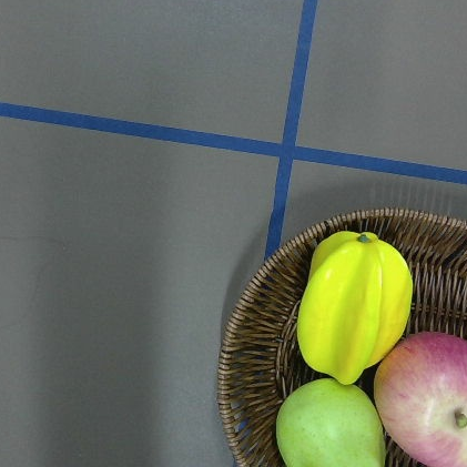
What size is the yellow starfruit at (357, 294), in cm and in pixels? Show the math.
Physical span ≈ 9.9 cm
Edges: (337, 378), (373, 234)
Apparent span = √((373 - 337)² + (378 - 234)²) = 148 px
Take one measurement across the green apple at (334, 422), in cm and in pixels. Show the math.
Physical span ≈ 6.9 cm
Edges: (276, 422), (381, 422)
Apparent span = 381 - 276 = 105 px
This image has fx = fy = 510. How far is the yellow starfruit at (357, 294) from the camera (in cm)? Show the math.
Distance from the camera = focal length · physical span / apparent span = 510 · 9.9 / 148 = 34.1 cm
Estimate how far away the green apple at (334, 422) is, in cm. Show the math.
Distance from the camera = focal length · physical span / apparent span = 510 · 6.9 / 105 = 33.5 cm
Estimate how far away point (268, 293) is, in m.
0.355
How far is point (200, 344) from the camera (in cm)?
38.4
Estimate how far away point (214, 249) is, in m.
0.383
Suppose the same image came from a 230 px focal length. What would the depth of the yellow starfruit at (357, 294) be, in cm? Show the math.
Distance from the camera = focal length · physical span / apparent span = 230 · 9.9 / 148 = 15.4 cm
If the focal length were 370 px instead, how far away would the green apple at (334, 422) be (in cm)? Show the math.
Distance from the camera = focal length · physical span / apparent span = 370 · 6.9 / 105 = 24.3 cm
